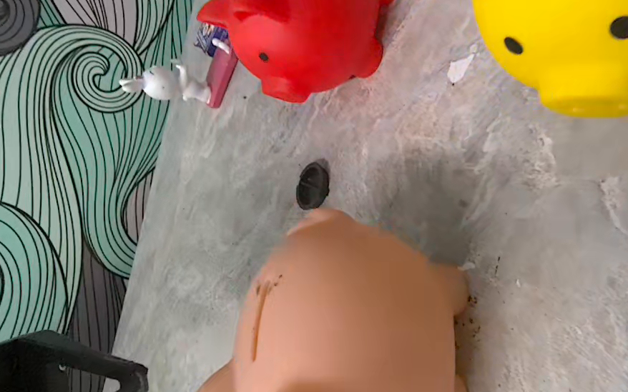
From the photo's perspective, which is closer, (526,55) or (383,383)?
(526,55)

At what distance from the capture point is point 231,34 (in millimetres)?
324

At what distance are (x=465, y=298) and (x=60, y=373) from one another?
0.231 meters

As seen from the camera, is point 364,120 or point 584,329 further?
point 364,120

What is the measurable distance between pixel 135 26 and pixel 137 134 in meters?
0.162

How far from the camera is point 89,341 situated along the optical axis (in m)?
0.754

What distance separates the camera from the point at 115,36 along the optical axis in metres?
0.772

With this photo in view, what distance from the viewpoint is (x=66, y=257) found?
734 millimetres

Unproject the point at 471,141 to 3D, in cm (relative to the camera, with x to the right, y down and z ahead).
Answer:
(9.0, -2.9, 26.4)

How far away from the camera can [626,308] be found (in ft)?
0.608

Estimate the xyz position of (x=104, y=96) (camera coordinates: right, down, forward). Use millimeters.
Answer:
(-316, -144, 764)

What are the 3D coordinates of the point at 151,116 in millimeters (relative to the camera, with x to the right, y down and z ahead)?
(-257, -122, 802)

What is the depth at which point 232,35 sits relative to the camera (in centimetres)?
32.6

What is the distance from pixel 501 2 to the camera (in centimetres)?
15.9

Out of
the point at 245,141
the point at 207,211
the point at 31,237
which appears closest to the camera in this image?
the point at 245,141

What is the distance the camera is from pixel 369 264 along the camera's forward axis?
203mm

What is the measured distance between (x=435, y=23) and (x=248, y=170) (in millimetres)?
237

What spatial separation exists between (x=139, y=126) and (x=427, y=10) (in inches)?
23.21

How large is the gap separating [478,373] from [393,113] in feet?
0.535

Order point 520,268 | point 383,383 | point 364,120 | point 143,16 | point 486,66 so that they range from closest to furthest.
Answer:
point 383,383 → point 520,268 → point 486,66 → point 364,120 → point 143,16

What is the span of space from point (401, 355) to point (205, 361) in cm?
31.2

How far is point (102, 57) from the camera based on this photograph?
76.2 centimetres

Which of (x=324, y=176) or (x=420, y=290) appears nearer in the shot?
(x=420, y=290)
